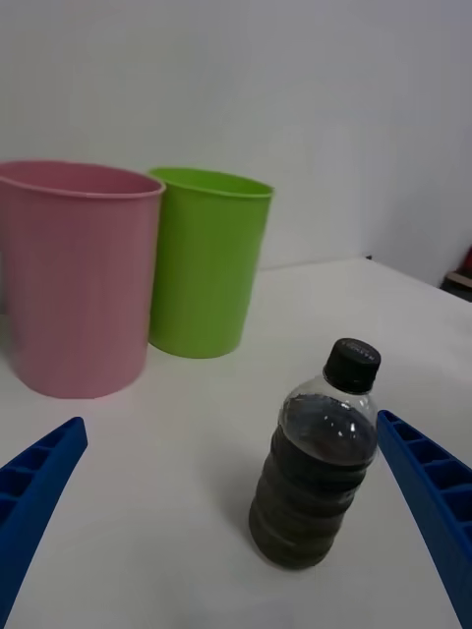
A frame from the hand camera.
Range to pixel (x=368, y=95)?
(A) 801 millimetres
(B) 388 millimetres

A

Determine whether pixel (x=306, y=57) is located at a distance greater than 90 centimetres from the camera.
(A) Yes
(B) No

B

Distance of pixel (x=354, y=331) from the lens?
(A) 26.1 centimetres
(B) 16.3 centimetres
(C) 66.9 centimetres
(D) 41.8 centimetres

C

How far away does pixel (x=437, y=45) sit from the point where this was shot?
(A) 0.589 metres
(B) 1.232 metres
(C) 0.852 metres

C

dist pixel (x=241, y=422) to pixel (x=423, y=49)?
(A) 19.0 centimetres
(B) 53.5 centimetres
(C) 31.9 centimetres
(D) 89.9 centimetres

D

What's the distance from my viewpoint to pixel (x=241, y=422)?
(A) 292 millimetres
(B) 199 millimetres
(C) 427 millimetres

C

